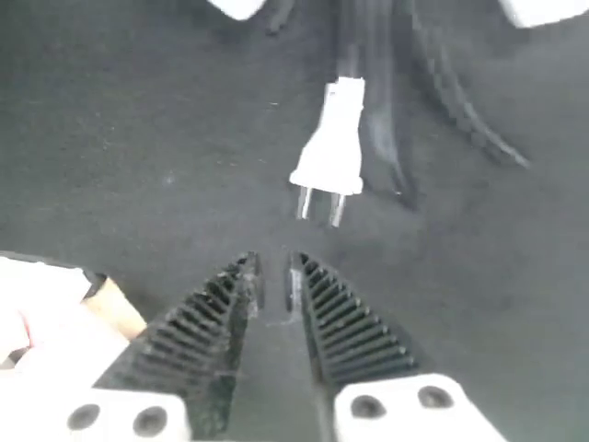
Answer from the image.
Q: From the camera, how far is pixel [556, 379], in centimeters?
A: The estimated depth of pixel [556, 379] from the camera is 21.5 centimeters.
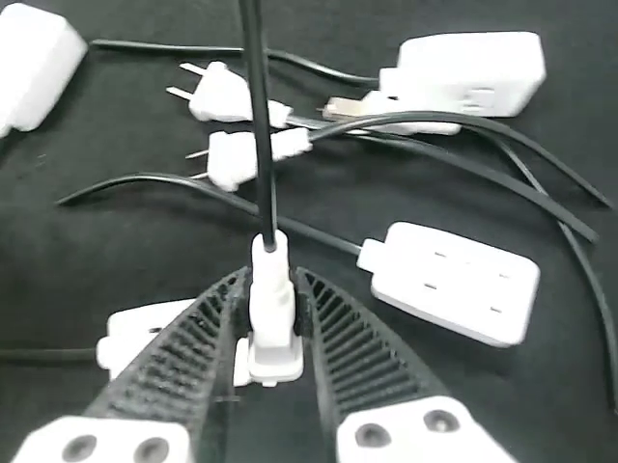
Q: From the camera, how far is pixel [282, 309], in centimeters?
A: The estimated depth of pixel [282, 309] from the camera is 11.8 centimeters.
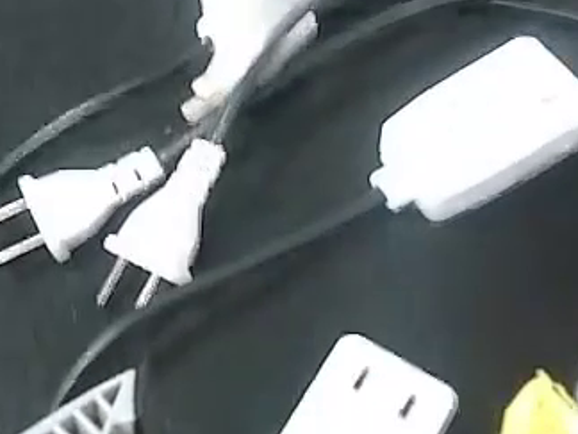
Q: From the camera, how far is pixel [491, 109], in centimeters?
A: The estimated depth of pixel [491, 109] from the camera is 22.4 centimeters.
